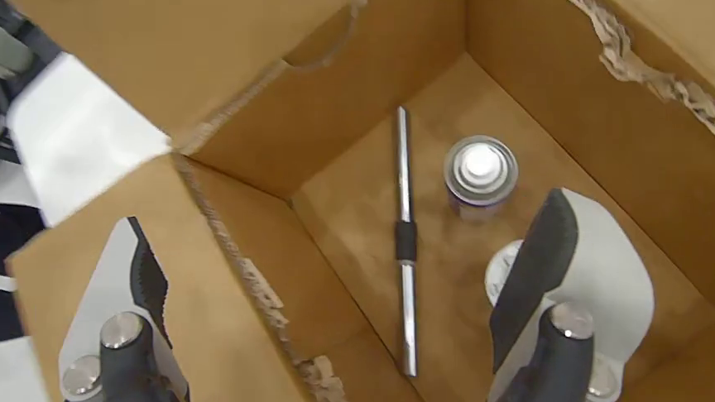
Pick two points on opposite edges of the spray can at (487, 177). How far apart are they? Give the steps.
Physical size ~ 4.5 cm
Edges: (444, 177), (516, 177)
Apparent size = 516 - 444 = 72 px
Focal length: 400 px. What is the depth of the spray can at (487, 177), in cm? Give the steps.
Depth = focal length * physical size / apparent size = 400 * 4.5 / 72 = 25.0 cm
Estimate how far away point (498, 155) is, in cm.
24.8
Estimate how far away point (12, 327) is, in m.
0.978
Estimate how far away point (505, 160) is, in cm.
24.8
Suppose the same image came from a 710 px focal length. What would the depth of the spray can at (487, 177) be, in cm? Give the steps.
Depth = focal length * physical size / apparent size = 710 * 4.5 / 72 = 44.4 cm
